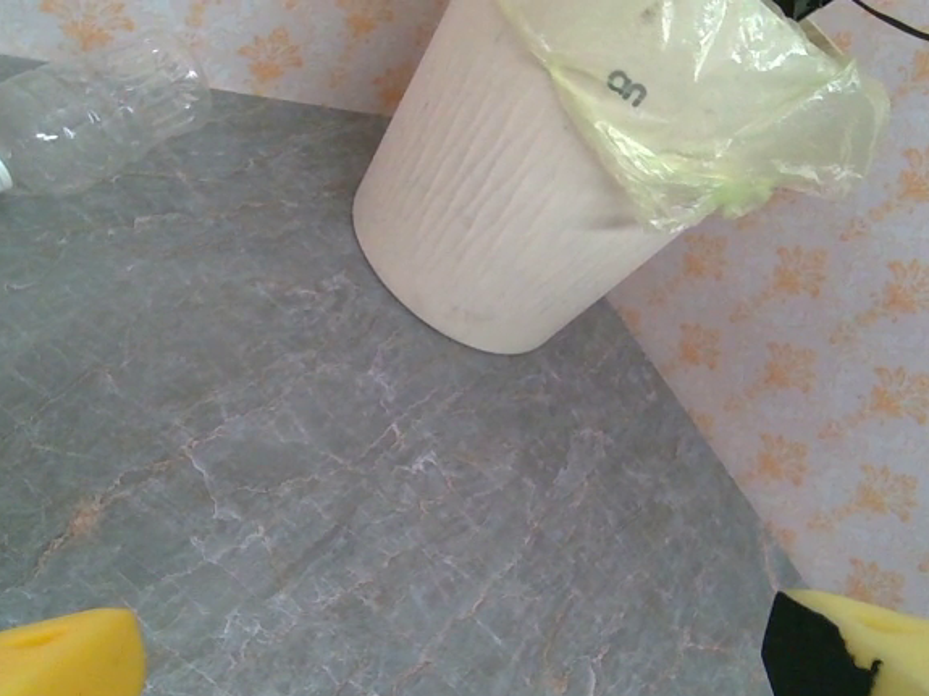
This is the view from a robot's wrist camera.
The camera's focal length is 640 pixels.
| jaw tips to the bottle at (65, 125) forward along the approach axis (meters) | 0.319 |
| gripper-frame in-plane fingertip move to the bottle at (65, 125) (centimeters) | left: 22.3, then up: 5.1 |
